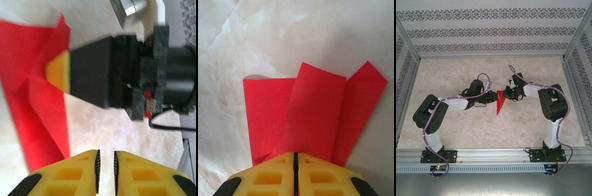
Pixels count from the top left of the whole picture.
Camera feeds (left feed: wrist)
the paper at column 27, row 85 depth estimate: 15 centimetres
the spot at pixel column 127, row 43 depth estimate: 13 centimetres
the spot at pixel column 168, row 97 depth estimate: 13 centimetres
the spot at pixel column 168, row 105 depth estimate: 14 centimetres
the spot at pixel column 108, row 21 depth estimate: 25 centimetres
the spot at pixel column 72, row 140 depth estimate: 18 centimetres
